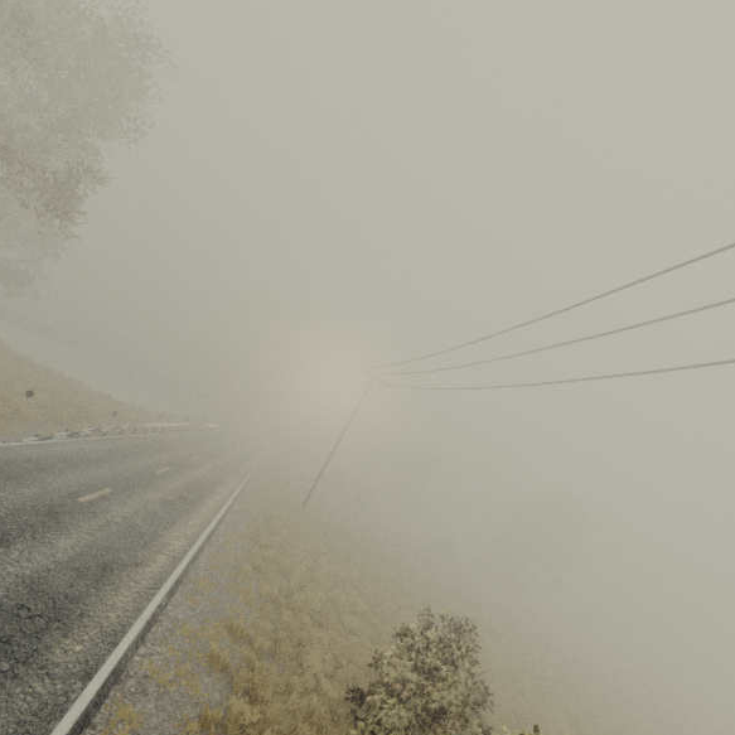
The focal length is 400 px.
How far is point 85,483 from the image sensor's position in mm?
13481

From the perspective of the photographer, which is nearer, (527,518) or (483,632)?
(483,632)

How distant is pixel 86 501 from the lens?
1223 cm

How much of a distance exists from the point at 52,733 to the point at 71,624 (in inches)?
88.4

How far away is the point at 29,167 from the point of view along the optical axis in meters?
14.2

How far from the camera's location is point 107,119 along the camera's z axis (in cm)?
1923

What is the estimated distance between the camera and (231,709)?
279 inches

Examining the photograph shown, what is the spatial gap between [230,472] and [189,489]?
34.3 feet

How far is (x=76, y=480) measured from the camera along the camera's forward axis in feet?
43.6

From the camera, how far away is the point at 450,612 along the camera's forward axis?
2433cm

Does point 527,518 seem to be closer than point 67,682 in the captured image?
No

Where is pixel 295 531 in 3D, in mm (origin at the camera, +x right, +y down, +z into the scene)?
(-4250, 9613, 23767)

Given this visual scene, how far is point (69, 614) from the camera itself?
748 cm

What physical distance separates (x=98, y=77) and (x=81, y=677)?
2278cm

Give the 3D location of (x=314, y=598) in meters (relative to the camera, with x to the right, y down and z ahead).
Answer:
(-1.87, 8.06, 14.20)

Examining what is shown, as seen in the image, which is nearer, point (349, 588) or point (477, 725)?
point (477, 725)

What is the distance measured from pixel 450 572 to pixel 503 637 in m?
13.1

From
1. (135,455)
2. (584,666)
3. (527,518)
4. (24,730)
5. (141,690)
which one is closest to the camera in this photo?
(24,730)

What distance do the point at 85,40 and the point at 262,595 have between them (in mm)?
21913

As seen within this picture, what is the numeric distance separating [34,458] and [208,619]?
8620mm

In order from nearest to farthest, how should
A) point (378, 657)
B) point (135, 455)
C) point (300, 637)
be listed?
point (378, 657) → point (300, 637) → point (135, 455)
